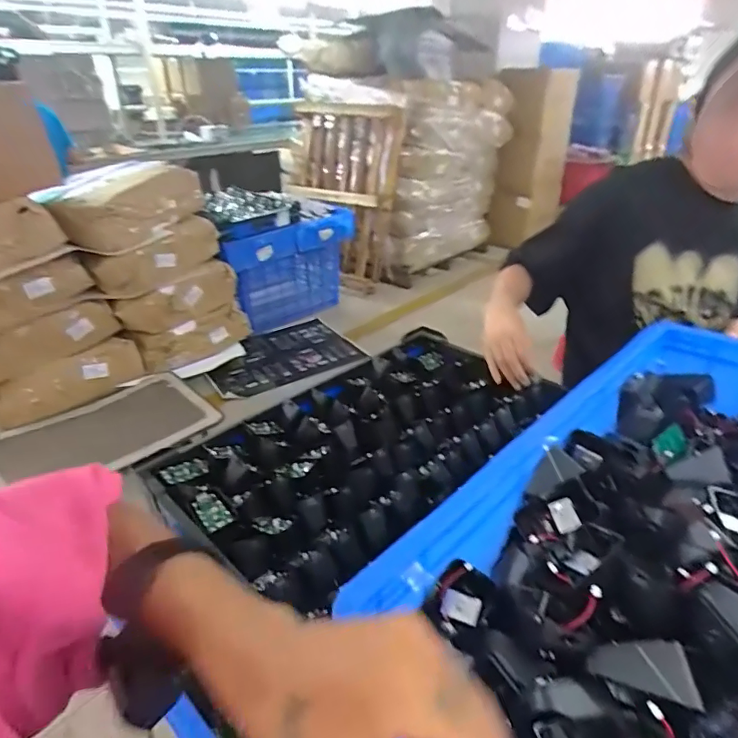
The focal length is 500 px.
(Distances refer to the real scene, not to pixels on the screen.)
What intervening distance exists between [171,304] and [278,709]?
205.3cm

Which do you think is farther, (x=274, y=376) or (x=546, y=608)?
(x=274, y=376)

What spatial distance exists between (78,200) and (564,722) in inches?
92.14

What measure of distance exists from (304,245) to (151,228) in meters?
0.784

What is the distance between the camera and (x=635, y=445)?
59.2 cm

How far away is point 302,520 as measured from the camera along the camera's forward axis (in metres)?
0.630

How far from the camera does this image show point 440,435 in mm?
822

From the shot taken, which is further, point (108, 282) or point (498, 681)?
point (108, 282)

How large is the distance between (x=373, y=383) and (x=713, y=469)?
524 millimetres

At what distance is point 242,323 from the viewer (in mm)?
2343

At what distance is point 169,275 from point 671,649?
2.048 metres

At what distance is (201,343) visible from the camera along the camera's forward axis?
226.4 cm

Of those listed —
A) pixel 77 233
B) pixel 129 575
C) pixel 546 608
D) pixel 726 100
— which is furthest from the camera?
pixel 77 233

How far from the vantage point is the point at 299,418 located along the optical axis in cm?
80.0

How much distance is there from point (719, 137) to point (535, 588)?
2.549ft

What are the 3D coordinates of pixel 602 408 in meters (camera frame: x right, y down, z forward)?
(0.276, 0.047, 0.596)

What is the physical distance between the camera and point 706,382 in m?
0.694

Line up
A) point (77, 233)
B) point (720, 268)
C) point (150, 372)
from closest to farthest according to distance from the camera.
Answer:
point (720, 268), point (77, 233), point (150, 372)

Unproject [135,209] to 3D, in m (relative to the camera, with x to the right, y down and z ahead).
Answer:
(-0.893, -0.609, 1.924)

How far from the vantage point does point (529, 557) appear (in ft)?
1.365

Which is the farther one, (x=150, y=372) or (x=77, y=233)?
(x=150, y=372)

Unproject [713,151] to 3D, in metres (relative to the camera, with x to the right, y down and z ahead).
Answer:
(0.549, -0.347, 0.800)

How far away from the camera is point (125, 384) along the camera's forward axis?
1955 millimetres
